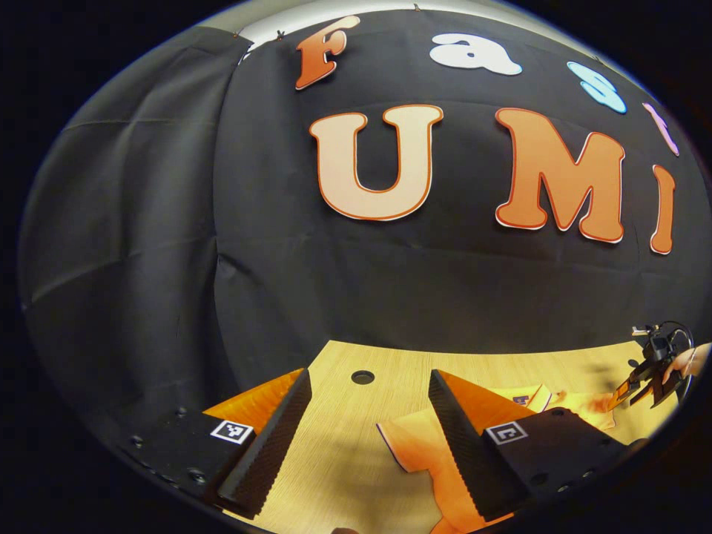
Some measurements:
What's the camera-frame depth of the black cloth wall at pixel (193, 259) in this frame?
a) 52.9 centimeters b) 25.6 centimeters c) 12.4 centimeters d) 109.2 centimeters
a)
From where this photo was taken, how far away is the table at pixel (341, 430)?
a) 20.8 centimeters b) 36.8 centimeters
b)
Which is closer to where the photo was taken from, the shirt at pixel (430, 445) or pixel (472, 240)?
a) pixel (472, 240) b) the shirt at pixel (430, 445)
b)
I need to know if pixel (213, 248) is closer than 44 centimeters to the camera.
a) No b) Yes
a)
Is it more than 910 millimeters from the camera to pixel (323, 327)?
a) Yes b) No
b)
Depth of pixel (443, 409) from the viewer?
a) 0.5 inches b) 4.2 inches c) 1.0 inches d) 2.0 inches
b)
